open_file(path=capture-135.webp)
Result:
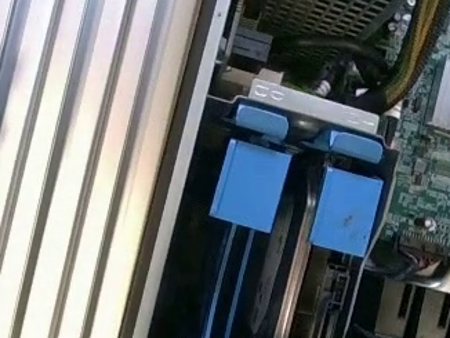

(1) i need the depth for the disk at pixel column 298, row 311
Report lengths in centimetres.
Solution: about 18.3 centimeters
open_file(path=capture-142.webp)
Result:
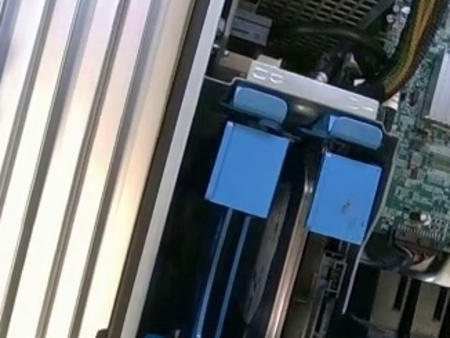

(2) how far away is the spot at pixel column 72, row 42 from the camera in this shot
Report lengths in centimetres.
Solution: about 33.4 centimeters
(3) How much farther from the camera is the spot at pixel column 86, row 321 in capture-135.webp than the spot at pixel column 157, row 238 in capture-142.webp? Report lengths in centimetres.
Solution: 16.7 centimeters
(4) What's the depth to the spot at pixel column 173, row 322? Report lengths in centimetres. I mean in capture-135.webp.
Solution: about 21.3 centimeters
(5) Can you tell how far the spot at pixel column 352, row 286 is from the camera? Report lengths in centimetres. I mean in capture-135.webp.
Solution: about 18.9 centimeters
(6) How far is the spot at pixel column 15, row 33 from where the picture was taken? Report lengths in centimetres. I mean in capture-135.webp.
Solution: about 33.6 centimeters
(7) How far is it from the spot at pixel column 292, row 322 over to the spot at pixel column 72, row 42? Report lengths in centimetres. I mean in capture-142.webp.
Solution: about 22.8 centimeters
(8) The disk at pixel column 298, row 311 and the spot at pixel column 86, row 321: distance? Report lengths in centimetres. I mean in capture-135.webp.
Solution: about 18.3 centimeters
